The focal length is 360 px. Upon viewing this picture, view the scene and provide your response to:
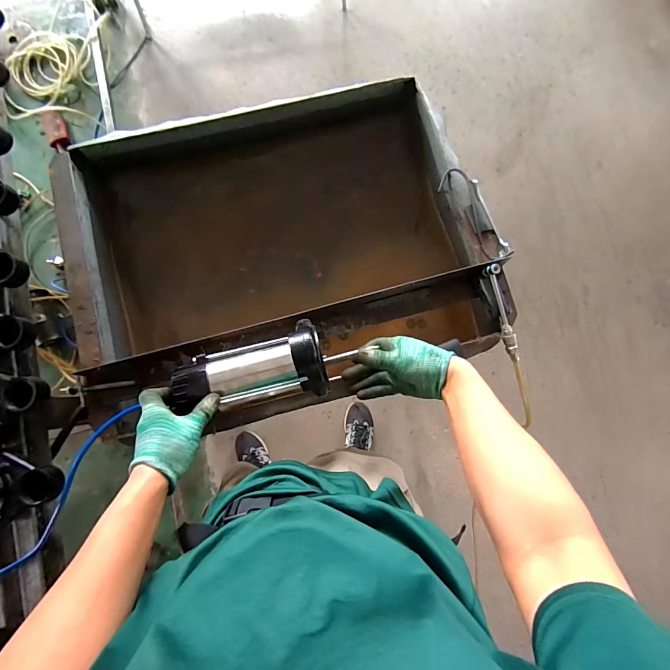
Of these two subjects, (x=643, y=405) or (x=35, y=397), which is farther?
(x=643, y=405)

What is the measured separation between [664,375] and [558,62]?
1382 mm

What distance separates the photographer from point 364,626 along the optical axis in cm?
22.7

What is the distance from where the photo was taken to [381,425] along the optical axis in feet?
4.557

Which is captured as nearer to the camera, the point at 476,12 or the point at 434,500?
the point at 434,500

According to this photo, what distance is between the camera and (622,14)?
1591 millimetres

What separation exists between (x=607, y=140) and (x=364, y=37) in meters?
1.132

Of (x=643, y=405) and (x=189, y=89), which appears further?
(x=189, y=89)

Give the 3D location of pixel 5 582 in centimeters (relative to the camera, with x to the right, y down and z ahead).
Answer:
(-52.3, 39.3, 57.7)

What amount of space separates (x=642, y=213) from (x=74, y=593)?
6.390 feet

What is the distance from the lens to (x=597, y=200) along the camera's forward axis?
1.466 m

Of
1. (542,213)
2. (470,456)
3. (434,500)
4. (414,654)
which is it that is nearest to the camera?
(414,654)

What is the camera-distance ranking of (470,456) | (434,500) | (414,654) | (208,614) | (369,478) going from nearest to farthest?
(414,654) < (208,614) < (470,456) < (369,478) < (434,500)

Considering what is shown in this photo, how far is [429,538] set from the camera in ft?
1.256

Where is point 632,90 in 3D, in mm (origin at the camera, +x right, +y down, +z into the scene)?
(1270, -1042, 1548)

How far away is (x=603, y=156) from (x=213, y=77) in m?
1.692

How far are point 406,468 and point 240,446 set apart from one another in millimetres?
624

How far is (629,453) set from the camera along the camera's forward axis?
139.4 cm

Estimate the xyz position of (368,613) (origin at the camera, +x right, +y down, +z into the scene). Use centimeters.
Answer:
(2.2, 18.4, 23.9)

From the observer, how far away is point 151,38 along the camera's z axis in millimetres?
1623

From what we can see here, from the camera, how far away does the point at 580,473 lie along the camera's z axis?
137.4 cm

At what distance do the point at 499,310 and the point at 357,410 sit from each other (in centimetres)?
80.8

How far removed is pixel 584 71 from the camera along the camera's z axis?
1571 mm
